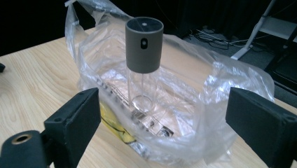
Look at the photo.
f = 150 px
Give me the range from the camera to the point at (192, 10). The range from the camera to the point at (192, 10) is 164.5 cm.
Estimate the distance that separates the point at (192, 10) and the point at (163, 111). A string stretched from the point at (192, 10) to the point at (163, 111) would measure 163.3 cm.
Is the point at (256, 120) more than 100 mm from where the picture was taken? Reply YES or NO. NO
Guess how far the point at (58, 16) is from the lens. Seen from the camera, the point at (58, 16) lies at a depth of 122.7 cm.
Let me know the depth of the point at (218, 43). The distance from the camera to the point at (218, 43) is 186.6 cm.
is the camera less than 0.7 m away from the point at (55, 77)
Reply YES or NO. YES
